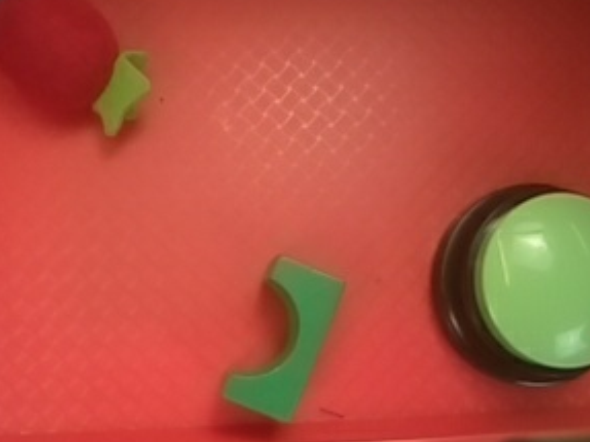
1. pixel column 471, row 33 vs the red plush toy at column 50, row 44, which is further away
Pixel column 471, row 33 sits farther back.
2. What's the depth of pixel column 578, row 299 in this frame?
Pixel column 578, row 299 sits about 29.0 cm away.
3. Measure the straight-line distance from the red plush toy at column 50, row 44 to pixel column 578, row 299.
I get 24.2 cm.
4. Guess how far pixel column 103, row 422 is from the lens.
Maybe 28.2 cm.
